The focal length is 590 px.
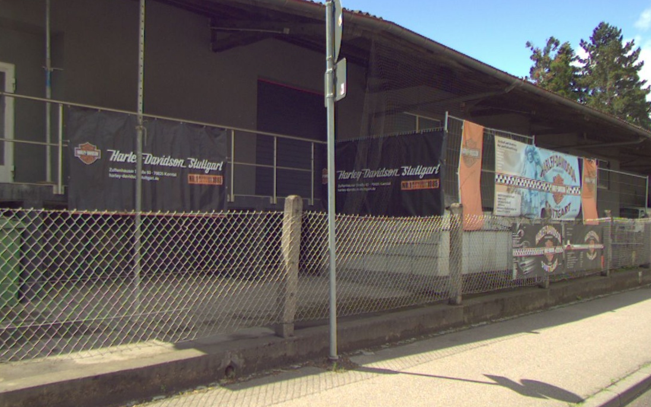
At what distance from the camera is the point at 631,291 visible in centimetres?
1224

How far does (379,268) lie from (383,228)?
0.67 m

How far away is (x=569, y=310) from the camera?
9429 millimetres

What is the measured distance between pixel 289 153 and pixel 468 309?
6513 millimetres

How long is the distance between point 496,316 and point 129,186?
536cm

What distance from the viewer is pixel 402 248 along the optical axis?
10216mm

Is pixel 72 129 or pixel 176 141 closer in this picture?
pixel 72 129

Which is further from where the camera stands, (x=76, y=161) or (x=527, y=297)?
(x=527, y=297)

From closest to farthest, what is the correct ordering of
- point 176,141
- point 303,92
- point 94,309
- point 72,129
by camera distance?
point 94,309, point 72,129, point 176,141, point 303,92

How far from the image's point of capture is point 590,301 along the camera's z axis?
1057 centimetres

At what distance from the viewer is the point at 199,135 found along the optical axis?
29.8ft

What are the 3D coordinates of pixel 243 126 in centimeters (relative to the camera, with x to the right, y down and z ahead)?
(-139, -123, 975)

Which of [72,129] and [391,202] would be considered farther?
[391,202]

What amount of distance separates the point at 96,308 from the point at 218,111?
18.3 feet

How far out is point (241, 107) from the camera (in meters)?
11.9

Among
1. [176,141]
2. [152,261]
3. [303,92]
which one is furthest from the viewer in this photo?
[303,92]

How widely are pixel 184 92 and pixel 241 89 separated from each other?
4.73 ft

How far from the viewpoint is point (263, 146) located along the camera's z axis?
12.8 metres

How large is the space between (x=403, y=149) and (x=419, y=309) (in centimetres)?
368

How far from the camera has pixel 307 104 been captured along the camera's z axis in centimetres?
1394

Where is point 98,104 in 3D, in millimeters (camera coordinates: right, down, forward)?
(-3102, -1307, 7732)

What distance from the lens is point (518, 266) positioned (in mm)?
8981

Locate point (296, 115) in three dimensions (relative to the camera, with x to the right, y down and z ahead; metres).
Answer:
(-0.69, -1.96, 13.66)
